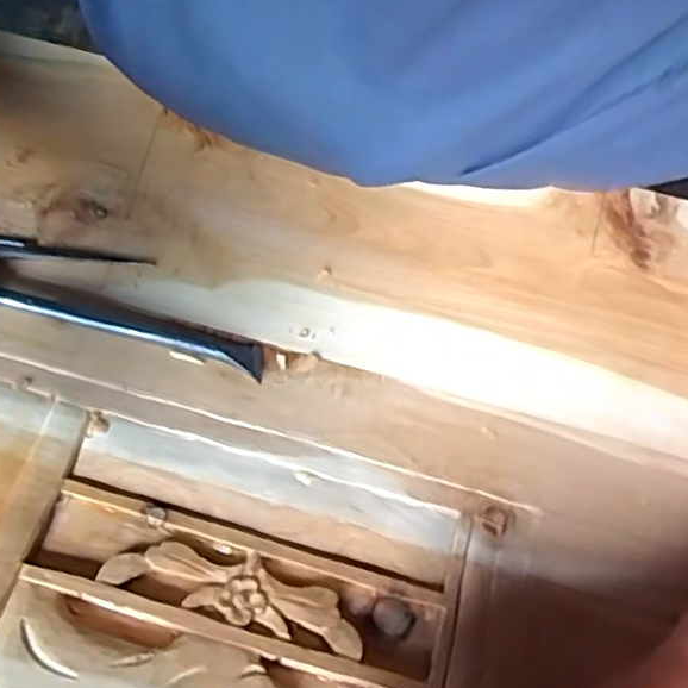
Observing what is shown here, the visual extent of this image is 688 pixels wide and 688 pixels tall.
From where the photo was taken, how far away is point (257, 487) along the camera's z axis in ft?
1.117

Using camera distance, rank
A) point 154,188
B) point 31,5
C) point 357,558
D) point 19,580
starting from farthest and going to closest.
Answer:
point 31,5 > point 154,188 > point 357,558 > point 19,580

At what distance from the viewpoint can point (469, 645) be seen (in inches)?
12.71

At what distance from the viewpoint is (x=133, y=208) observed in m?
0.375

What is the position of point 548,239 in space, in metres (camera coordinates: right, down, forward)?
(0.100, -0.053, 0.393)

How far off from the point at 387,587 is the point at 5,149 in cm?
28.0

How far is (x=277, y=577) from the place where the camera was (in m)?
0.323

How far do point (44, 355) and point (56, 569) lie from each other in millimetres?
100

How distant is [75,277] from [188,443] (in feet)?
0.331

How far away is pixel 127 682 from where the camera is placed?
0.933 ft

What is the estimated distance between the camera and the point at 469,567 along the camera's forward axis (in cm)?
34.2

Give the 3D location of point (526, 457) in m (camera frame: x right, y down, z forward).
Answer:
(0.081, 0.051, 0.368)

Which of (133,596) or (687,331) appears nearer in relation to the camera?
(133,596)

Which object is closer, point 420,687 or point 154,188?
point 420,687

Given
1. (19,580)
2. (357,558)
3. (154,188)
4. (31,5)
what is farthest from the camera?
(31,5)

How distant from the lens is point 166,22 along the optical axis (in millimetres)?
306

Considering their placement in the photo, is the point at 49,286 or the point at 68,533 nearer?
the point at 68,533

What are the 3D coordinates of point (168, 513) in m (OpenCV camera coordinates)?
(-0.076, 0.072, 0.327)

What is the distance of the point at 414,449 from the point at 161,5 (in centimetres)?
22.3

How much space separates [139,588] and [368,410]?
0.420ft

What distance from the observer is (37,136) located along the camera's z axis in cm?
37.6

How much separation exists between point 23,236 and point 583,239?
0.921 ft

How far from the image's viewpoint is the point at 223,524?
1.084ft
